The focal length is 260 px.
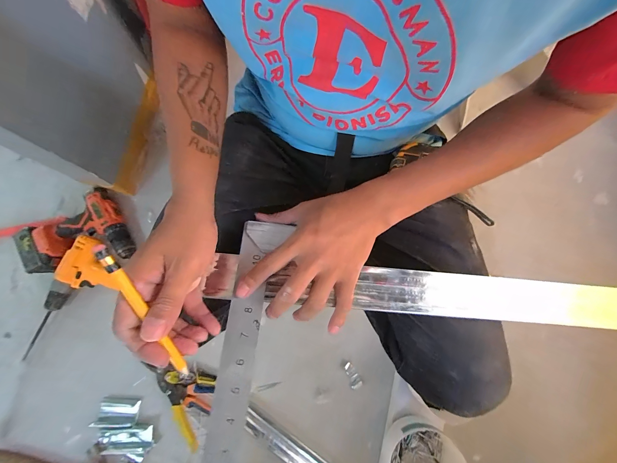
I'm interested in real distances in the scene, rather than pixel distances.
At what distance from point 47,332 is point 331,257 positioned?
761mm

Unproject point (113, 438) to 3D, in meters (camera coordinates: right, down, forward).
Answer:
(-0.428, 0.454, 0.569)

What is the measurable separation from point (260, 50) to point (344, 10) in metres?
0.11

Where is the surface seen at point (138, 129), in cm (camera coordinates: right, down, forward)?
(-42.5, -25.5, 64.7)

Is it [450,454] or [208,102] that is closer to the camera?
[208,102]

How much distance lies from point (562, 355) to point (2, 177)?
1.51 m

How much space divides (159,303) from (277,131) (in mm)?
285

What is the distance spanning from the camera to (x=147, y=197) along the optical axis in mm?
676

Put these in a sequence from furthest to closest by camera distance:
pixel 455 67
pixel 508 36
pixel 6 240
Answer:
pixel 6 240, pixel 455 67, pixel 508 36

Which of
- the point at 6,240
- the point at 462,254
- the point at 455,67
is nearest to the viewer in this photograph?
the point at 455,67

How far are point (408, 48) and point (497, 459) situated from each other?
78.3cm

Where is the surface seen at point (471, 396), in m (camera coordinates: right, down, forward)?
(0.186, 0.187, 0.295)

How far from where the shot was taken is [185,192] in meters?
0.26

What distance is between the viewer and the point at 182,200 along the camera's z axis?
25.3 centimetres

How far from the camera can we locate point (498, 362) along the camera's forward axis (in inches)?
12.11

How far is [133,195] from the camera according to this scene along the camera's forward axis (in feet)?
2.18

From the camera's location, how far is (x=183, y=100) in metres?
0.29

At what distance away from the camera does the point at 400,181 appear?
0.28 m

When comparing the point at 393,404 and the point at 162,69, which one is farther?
the point at 393,404

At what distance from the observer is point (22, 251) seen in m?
0.60

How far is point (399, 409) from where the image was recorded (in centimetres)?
59.9

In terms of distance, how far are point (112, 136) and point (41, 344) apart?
20.06 inches

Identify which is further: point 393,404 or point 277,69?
point 393,404
